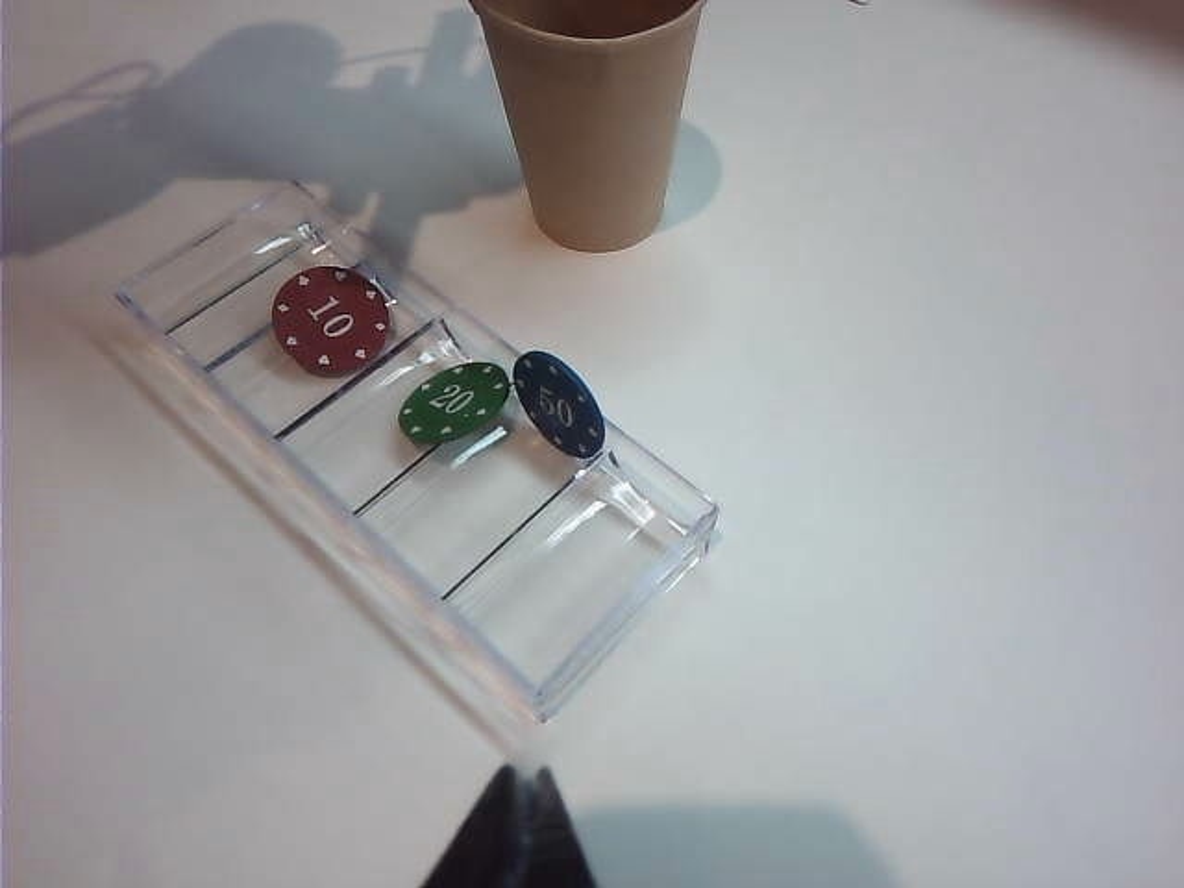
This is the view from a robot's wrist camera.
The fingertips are 13.8 centimetres off the work surface.
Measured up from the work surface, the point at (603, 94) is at 7.3 centimetres.
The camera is 23.8 centimetres above the work surface.
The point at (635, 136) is 5.3 centimetres above the work surface.
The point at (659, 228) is 0.0 centimetres above the work surface.
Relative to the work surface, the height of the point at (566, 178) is 3.6 centimetres.
